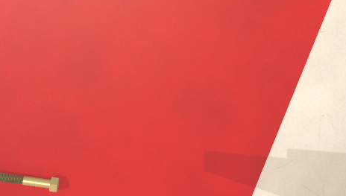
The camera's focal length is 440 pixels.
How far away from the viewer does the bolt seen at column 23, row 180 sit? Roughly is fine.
8in
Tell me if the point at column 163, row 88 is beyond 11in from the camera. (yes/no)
no
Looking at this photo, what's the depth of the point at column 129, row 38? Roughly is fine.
7in
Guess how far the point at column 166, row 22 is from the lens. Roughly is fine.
7in
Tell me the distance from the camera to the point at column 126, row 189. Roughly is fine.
8in
